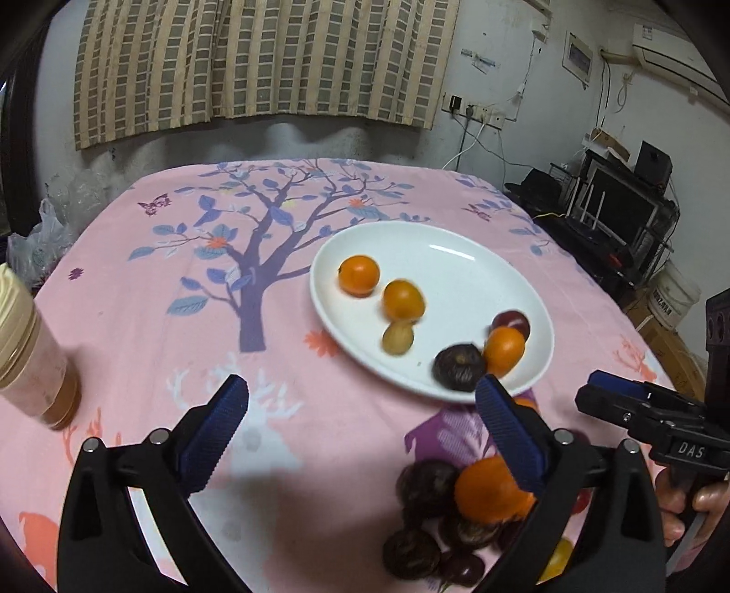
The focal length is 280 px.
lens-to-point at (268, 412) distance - 7 in
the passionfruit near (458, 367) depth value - 8 in
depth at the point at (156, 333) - 8 in
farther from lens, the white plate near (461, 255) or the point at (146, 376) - the white plate near (461, 255)
